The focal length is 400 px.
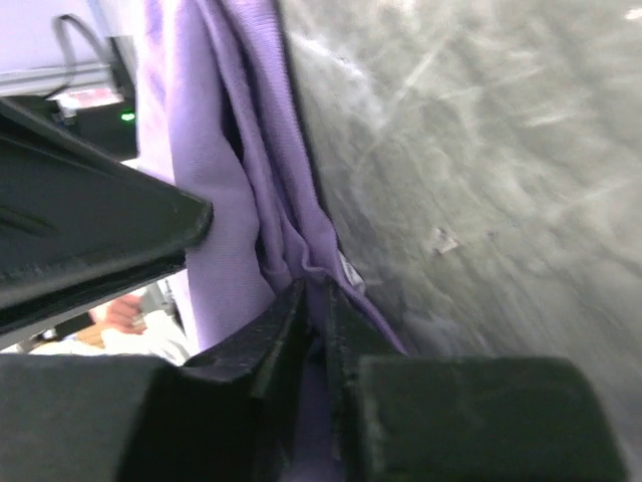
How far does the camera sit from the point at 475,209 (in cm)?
8.3

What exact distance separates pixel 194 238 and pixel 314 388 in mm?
60

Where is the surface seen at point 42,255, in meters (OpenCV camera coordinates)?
(-0.065, 0.004, 0.088)

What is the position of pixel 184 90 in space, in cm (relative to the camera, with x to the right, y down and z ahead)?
(-4.7, -4.8, 12.7)

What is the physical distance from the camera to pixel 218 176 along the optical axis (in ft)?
0.419

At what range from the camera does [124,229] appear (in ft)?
0.318

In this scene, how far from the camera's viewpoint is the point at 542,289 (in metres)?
0.075

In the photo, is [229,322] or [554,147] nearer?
[554,147]

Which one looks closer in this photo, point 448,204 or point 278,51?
point 448,204

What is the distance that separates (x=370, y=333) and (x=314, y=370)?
45 millimetres

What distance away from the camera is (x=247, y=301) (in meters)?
0.127

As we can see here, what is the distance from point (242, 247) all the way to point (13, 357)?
9.3cm

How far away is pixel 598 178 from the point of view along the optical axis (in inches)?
2.35

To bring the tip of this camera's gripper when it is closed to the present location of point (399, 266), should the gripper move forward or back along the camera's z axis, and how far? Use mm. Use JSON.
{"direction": "back", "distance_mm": 36}

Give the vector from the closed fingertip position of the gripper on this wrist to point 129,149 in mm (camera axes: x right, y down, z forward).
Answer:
(-211, -116, 275)

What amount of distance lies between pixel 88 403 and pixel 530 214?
7.1cm

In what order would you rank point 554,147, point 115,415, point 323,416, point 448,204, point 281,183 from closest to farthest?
point 115,415 < point 554,147 < point 448,204 < point 323,416 < point 281,183

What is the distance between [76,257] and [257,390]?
0.059m

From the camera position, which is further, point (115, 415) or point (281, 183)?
point (281, 183)

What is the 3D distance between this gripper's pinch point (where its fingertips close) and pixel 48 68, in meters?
0.763

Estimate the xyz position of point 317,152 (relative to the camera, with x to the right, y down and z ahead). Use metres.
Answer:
(-0.004, -0.029, 0.132)

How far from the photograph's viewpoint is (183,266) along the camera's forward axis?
0.402 ft

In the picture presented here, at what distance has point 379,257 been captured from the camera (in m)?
0.121

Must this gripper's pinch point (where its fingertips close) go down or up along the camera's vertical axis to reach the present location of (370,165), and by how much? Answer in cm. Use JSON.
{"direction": "up", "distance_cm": 3.9}

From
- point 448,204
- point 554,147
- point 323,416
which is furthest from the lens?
point 323,416

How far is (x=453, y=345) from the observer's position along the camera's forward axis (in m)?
0.104

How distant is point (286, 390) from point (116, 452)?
2.66 inches
